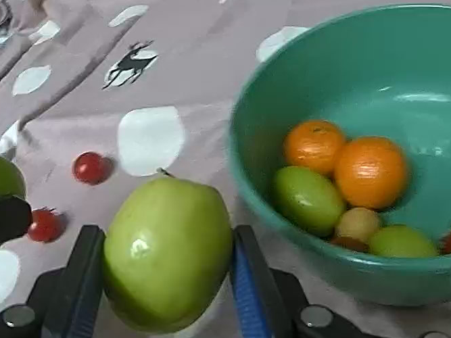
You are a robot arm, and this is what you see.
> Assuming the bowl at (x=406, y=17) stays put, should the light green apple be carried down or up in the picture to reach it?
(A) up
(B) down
(A)
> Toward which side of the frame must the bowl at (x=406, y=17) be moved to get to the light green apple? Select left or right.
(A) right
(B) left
(B)
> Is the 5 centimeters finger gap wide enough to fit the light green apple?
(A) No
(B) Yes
(B)
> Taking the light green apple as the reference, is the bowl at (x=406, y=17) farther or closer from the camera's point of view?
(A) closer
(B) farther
(B)
